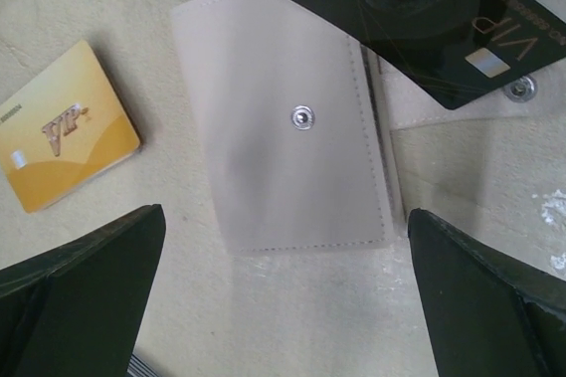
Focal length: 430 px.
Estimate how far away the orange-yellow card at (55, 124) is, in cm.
20.9
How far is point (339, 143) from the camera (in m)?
0.160
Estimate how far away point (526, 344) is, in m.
0.071
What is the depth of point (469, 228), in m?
0.162
